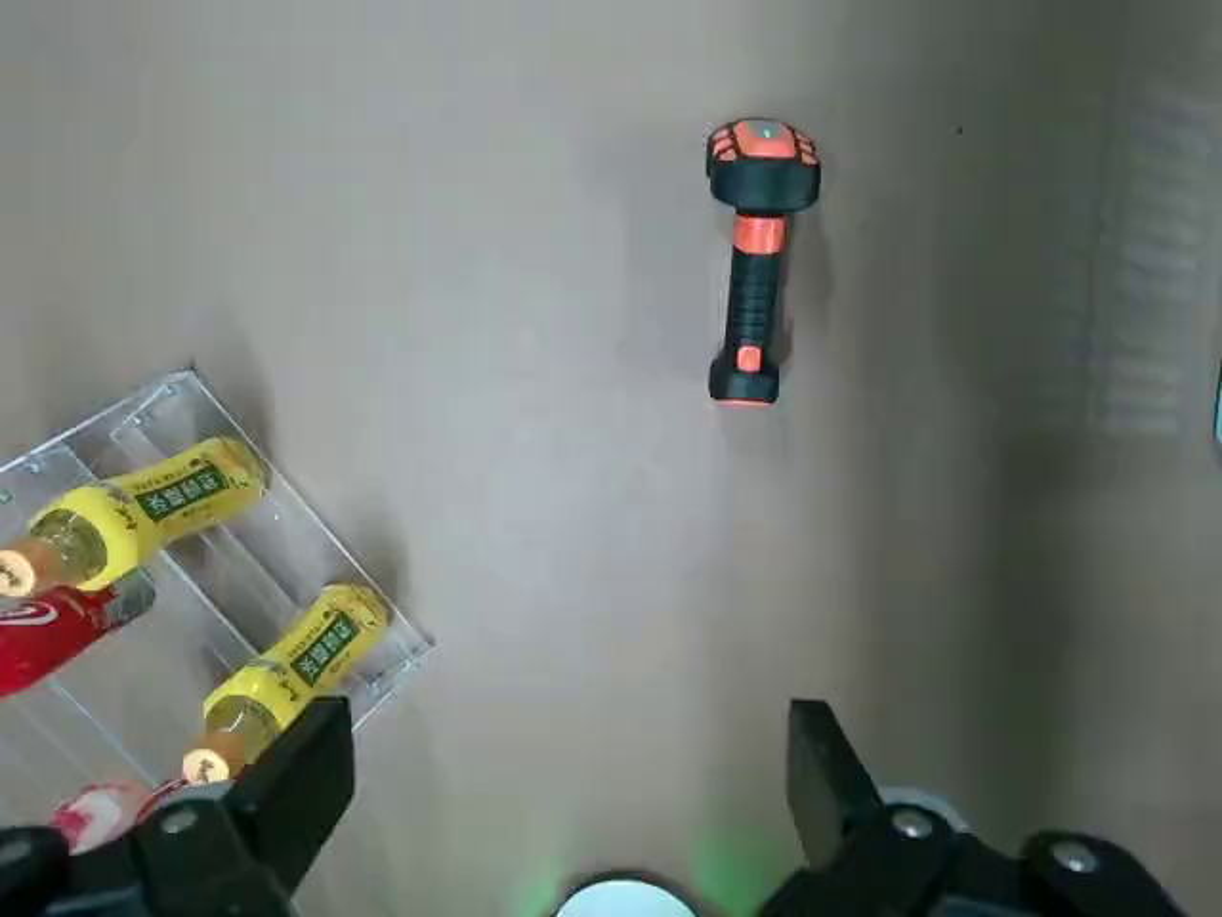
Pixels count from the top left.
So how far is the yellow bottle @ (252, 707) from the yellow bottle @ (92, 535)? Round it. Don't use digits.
fifteen centimetres
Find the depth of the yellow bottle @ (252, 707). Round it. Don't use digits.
forty-nine centimetres
